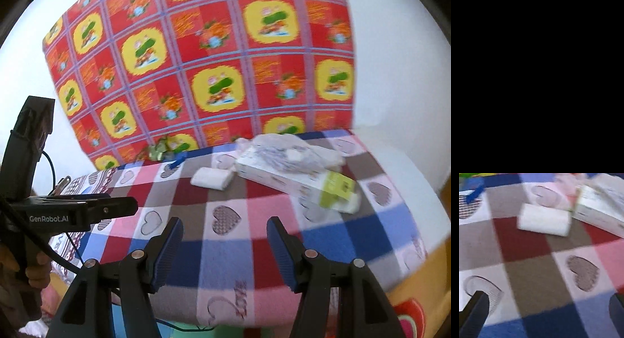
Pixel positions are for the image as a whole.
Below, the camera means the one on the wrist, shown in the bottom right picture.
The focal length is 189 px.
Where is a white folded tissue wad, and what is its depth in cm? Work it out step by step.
Position in the image: (545, 220)
Opposite edges: (517, 215), (570, 224)
Apparent size = sqrt((570 - 517)^2 + (224 - 215)^2) = 54 px
Physical size ≈ 8.3 cm
Depth = focal length * physical size / apparent size = 189 * 8.3 / 54 = 29.1 cm
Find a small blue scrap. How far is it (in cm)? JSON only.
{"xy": [474, 195], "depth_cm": 31.0}
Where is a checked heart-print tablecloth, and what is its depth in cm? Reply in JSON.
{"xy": [525, 274], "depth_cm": 25.4}
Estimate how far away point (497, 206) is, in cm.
30.7
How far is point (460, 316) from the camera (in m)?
0.085
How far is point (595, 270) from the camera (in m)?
0.279
